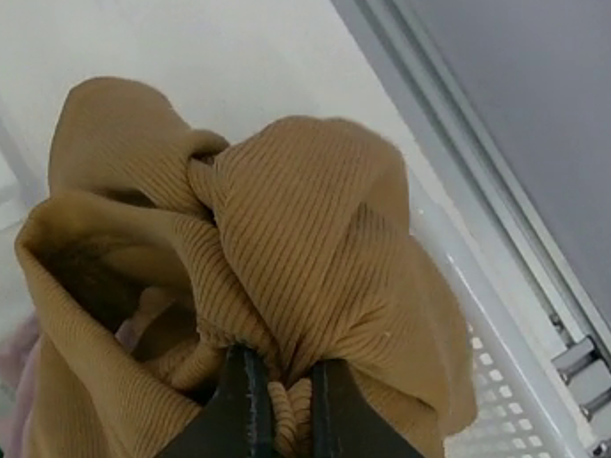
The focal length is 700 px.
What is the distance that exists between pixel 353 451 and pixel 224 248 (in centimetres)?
5.4

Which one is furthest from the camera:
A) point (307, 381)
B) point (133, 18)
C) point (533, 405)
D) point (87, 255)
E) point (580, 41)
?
point (133, 18)

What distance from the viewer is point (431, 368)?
14.6 cm

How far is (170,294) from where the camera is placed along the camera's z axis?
0.158 metres

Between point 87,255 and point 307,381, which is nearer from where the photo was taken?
point 307,381

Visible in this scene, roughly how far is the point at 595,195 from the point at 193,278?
43.4 centimetres

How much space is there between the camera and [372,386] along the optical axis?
0.137 metres

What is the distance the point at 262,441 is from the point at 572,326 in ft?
1.580

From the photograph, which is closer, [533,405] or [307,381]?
[307,381]

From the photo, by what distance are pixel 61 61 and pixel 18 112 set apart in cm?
4.6

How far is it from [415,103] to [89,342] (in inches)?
16.85

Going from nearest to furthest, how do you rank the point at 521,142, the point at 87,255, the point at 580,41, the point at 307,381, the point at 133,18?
the point at 307,381
the point at 87,255
the point at 580,41
the point at 133,18
the point at 521,142

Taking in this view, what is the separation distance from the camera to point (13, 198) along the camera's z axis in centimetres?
42.5

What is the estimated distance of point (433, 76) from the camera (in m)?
0.554

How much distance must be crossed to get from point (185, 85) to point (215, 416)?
1.357 feet

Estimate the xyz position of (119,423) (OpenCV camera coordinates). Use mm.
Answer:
(-37, 39, 137)

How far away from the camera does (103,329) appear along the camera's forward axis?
0.486 ft

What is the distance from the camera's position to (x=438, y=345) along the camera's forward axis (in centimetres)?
15.0

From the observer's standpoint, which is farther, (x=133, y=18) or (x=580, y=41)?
(x=133, y=18)

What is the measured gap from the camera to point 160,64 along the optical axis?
1.603 ft

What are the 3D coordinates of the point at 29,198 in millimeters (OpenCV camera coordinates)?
(-176, -19, 441)

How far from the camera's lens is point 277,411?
0.374 feet

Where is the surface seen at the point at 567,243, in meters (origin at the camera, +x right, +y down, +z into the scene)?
(0.204, 0.011, 0.540)
